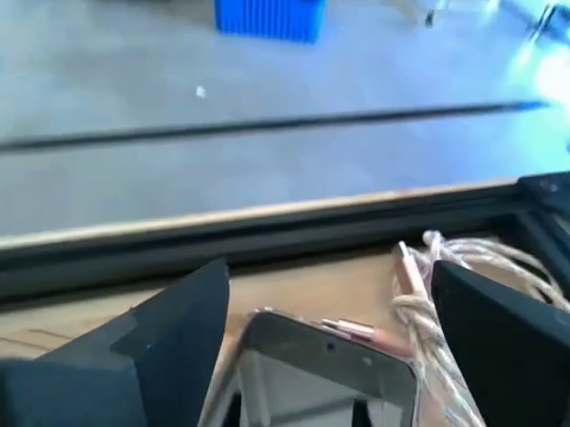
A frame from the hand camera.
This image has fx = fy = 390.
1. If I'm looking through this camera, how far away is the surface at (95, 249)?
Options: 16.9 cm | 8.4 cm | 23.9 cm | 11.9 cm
16.9 cm
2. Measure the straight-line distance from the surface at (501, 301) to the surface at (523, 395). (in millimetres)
17 mm.
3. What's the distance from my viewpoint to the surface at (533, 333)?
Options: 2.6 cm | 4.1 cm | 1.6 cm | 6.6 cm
6.6 cm
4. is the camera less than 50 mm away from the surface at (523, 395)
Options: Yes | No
No
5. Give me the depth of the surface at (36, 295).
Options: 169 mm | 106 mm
169 mm
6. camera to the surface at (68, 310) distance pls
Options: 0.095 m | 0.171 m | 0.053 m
0.171 m
